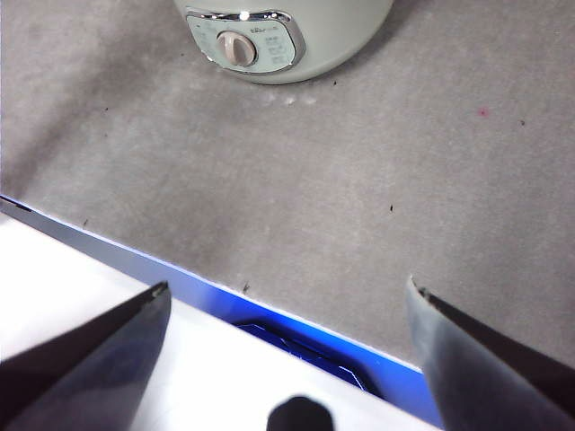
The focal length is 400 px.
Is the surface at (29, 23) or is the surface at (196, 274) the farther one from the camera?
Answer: the surface at (29, 23)
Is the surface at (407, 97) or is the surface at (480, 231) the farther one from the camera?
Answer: the surface at (407, 97)
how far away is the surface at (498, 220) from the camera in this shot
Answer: 35.8 cm
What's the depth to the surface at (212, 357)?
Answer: 37.2 cm
